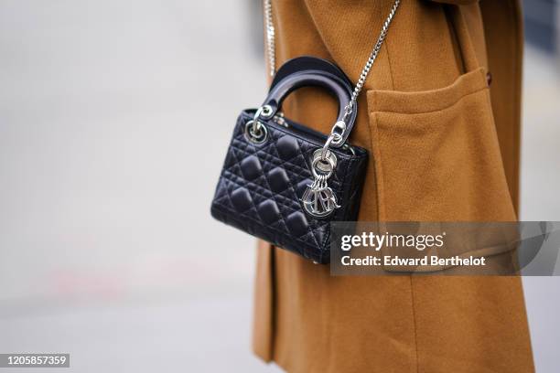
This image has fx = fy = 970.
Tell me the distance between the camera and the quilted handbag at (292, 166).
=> 1.30 m
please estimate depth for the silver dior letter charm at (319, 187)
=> 1.27 m
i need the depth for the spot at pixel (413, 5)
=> 1.29 m
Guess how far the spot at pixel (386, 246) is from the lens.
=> 1.30 m
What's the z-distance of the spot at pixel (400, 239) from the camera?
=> 1.31 m
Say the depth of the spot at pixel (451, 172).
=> 1.31 m
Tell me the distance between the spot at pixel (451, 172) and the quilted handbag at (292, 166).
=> 0.22 m
